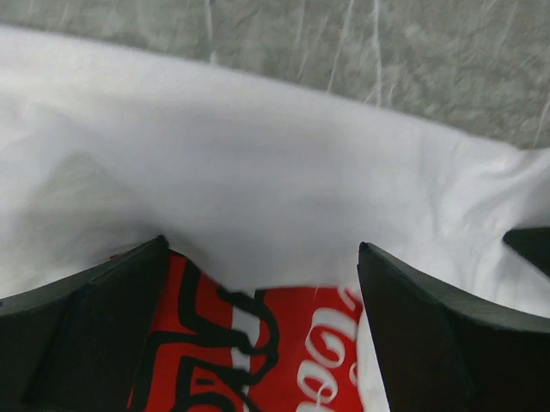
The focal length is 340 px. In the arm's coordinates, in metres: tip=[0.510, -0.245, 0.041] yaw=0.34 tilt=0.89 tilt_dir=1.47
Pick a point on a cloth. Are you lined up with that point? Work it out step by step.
Cloth: at (262, 249)
Going straight down, the gripper lands at: (242, 239)
Error right in the image ≈ 0.012 m
Error up in the image ≈ -0.006 m
Image right, in the arm's axes = (cos(yaw), sin(yaw)) = (cos(0.34), sin(0.34)) = (0.943, 0.333)
Image up, in the arm's axes = (-sin(yaw), cos(yaw)) = (-0.333, 0.943)
Move = error right · image right + error up · image up = 0.012 · (0.943, 0.333) + (-0.006) · (-0.333, 0.943) = (0.013, -0.002) m
New position = tip + move = (0.510, -0.245) + (0.013, -0.002) = (0.523, -0.247) m
Distance to move = √(0.013² + (-0.002)²) = 0.013 m
Lined up (within 0.02 m)? 0.013 < 0.02, so yes
